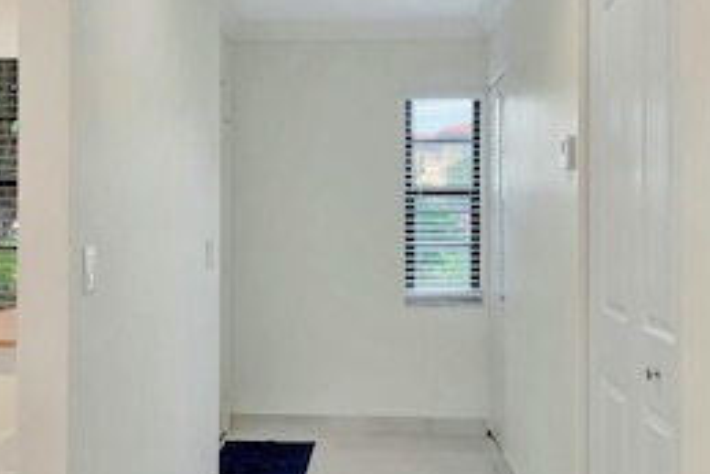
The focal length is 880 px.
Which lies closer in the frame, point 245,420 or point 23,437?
point 23,437

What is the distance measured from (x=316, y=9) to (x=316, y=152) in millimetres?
935

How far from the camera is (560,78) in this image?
10.9ft

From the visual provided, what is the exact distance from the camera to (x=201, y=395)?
3.91 m

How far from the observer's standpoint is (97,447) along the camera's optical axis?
2408 mm

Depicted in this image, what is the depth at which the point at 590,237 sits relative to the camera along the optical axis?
3.00 meters

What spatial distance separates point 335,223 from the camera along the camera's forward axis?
18.3 ft

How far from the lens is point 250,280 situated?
18.4ft

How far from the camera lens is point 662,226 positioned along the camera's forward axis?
2285 mm

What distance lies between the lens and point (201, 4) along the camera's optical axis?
3.81 m

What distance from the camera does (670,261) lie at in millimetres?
2222

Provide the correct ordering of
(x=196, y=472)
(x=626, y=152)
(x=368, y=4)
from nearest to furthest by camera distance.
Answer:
(x=626, y=152) < (x=196, y=472) < (x=368, y=4)

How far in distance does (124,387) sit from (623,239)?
1.56 meters

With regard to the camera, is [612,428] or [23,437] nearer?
[23,437]

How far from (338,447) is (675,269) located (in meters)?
3.39

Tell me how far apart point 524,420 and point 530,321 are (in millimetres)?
502

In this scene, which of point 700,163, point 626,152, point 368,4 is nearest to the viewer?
point 700,163

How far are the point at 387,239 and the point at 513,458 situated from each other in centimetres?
165

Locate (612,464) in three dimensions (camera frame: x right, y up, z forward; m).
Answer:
(0.80, -0.70, 2.74)

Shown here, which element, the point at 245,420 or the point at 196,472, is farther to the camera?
the point at 245,420

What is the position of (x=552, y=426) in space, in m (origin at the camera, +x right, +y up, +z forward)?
(0.78, -0.75, 3.51)

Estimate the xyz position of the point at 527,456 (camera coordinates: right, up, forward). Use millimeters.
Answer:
(800, -1015, 4103)

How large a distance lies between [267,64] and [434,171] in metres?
1.26
